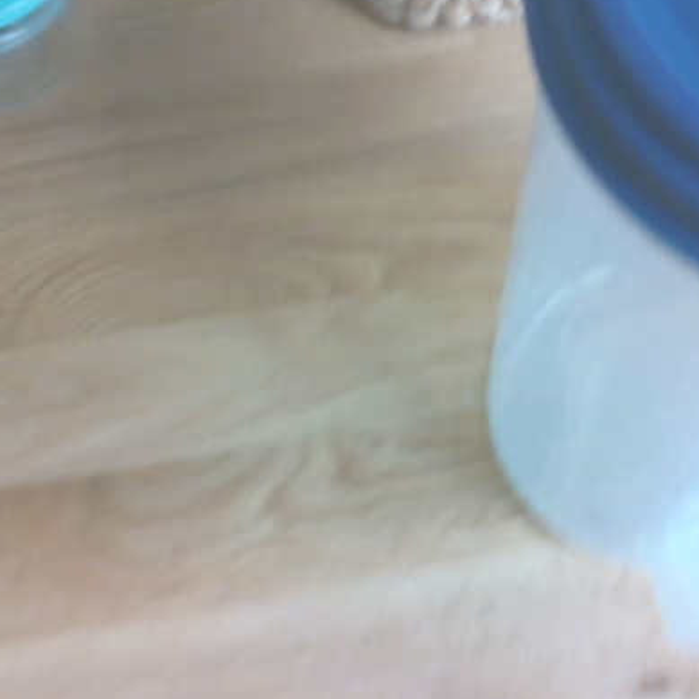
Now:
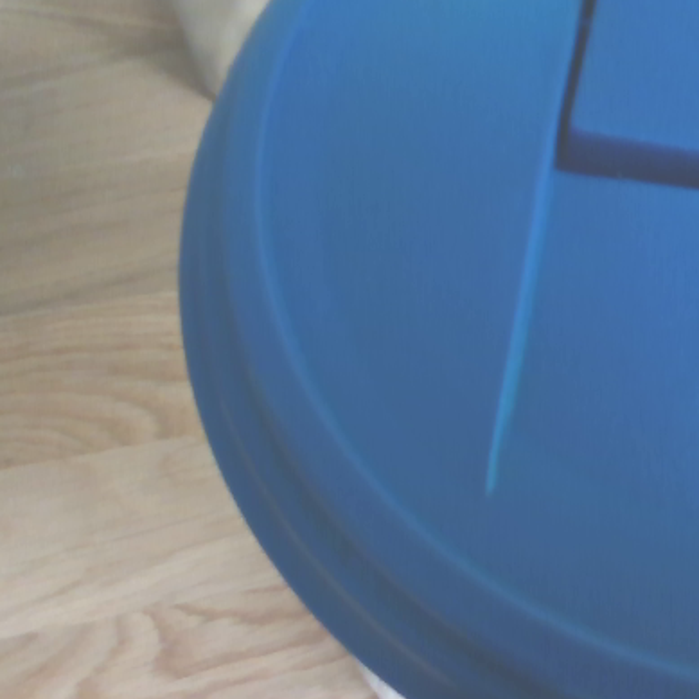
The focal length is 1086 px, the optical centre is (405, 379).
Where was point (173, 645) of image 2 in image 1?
[347, 464]
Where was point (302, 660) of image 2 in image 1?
[455, 480]
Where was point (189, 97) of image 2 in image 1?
[348, 15]
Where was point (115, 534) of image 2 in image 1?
[296, 374]
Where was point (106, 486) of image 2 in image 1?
[287, 335]
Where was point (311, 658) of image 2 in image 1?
[463, 479]
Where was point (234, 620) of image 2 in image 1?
[398, 447]
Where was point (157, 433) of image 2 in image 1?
[329, 293]
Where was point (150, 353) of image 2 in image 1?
[321, 228]
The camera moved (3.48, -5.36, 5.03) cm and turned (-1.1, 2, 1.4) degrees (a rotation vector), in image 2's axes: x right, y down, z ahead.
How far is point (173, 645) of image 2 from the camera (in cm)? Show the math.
Match in image 1: (347, 464)
Lens distortion: small
Without the rotation = (347, 464) rotated by (1.1, -2, -1.4) degrees = (311, 445)
Disparity in y = 445 - 645 = -200 px
Pixels from centre = 445 - 379 = 66 px
Depth = (focal length × move down - pixels from centre × move ahead) / disparity = (1086 × (-5.36) - 66 × 5.03) / (-200) = (-5820.96 - 331.98) / (-200) = -6152.94 / (-200) = 30.8 cm
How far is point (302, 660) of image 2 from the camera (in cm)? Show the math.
Match in image 1: (455, 480)
Lens distortion: small
Without the rotation = (455, 480) rotated by (1.1, -2, -1.4) degrees = (419, 458)
Disparity in y = 458 - 660 = -202 px
Pixels from centre = 458 - 379 = 79 px
Depth = (focal length × move down - pixels from centre × move ahead) / disparity = (1086 × (-5.36) - 79 × 5.03) / (-202) = (-5820.96 - 397.37) / (-202) = -6218.33 / (-202) = 30.8 cm
